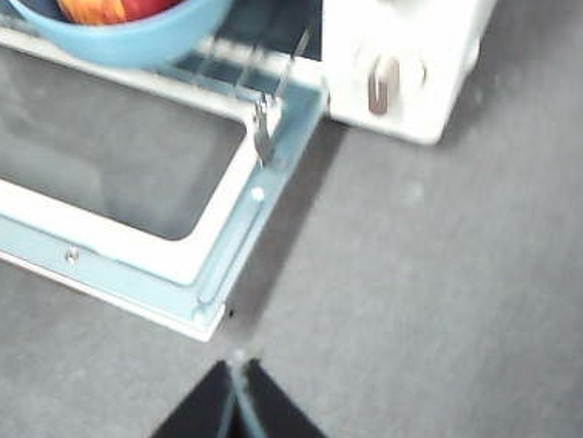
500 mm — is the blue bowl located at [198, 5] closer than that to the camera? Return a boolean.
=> True
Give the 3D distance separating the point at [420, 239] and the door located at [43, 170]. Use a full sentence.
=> The actual distance between the point at [420, 239] and the door located at [43, 170] is close to 238 mm.
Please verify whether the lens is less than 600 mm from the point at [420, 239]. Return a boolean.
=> True
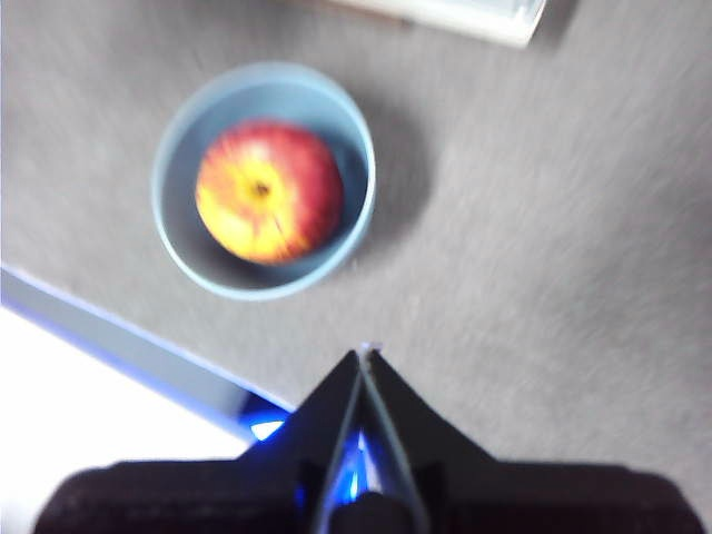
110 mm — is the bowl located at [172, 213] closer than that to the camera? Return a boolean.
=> False
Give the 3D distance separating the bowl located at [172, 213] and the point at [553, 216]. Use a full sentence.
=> The actual distance between the bowl located at [172, 213] and the point at [553, 216] is close to 207 mm.
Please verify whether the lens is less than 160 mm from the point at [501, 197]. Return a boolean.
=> False
